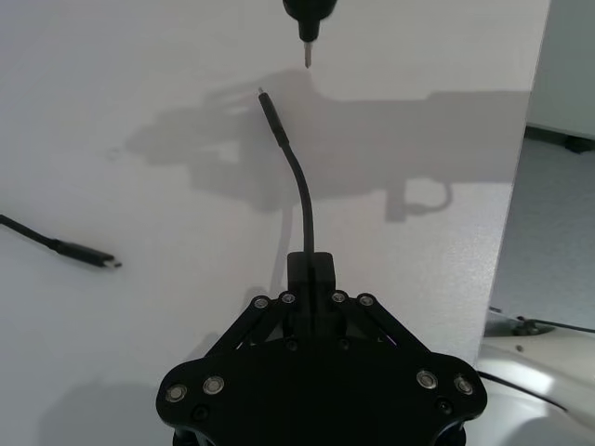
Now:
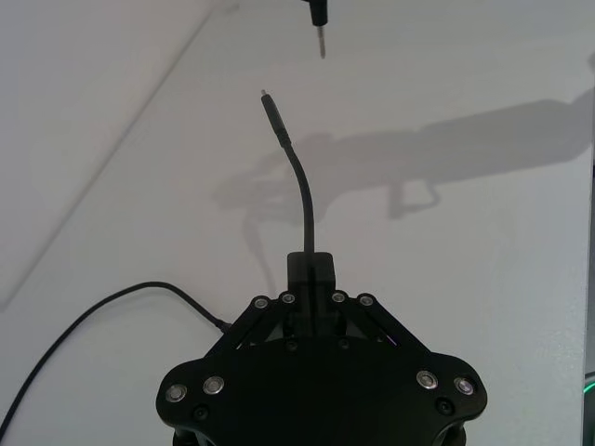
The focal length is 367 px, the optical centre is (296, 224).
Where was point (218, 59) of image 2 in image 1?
out of view
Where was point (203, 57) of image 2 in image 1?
out of view
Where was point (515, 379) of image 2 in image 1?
hidden
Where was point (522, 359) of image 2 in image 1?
hidden
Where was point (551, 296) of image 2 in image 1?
[461, 292]
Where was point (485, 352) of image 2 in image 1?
hidden
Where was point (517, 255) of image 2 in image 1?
[434, 240]
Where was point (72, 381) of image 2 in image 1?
out of view
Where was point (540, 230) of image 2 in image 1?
[463, 212]
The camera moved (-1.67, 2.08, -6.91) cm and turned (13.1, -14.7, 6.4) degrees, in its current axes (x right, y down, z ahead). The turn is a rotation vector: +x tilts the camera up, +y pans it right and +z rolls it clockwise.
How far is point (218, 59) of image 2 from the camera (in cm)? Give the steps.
Same point in image 1: out of view, so can't triangulate
Estimated depth ≈ 55.3 cm
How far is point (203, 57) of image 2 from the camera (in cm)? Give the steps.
Same point in image 1: out of view, so can't triangulate
Estimated depth ≈ 57.1 cm
